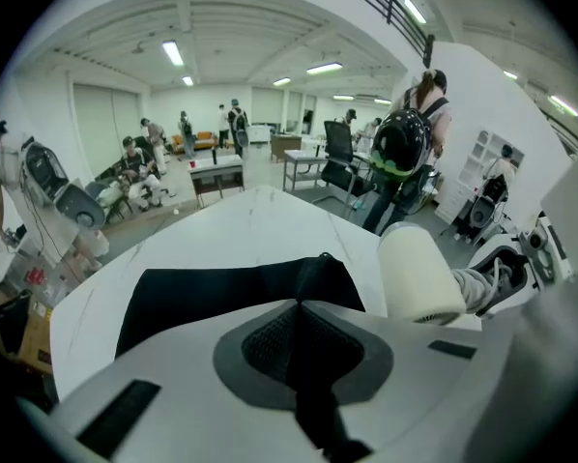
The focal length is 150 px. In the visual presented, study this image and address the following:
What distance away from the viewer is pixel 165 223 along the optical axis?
140.0 cm

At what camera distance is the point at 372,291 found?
0.705 feet

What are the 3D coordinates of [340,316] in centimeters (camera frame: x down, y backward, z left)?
(5.1, -7.8, -3.0)

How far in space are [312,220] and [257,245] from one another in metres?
0.14

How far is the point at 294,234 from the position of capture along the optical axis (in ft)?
1.01

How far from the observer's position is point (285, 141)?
12.003 feet

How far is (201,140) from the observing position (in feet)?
15.40

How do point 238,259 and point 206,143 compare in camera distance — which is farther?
point 206,143

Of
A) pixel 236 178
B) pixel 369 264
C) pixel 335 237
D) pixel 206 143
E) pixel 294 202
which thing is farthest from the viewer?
pixel 206 143

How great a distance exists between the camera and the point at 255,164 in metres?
3.63

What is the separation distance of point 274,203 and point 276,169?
337.6cm

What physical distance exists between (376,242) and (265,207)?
28.7 cm

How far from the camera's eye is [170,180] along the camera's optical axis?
278.2 centimetres

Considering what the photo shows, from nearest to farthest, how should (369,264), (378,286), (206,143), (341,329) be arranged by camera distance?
(341,329) < (378,286) < (369,264) < (206,143)

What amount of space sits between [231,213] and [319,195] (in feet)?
6.19

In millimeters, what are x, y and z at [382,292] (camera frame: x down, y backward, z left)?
(105, -213, -158)

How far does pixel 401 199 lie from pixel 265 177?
2.65 m

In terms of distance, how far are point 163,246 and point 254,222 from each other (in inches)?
7.95

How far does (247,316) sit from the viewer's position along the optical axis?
0.08 m

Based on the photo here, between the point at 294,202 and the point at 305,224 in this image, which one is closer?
the point at 305,224

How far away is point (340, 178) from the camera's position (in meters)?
1.36

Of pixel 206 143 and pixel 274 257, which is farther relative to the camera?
pixel 206 143

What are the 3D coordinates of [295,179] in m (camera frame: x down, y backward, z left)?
(-0.734, -1.980, -0.084)
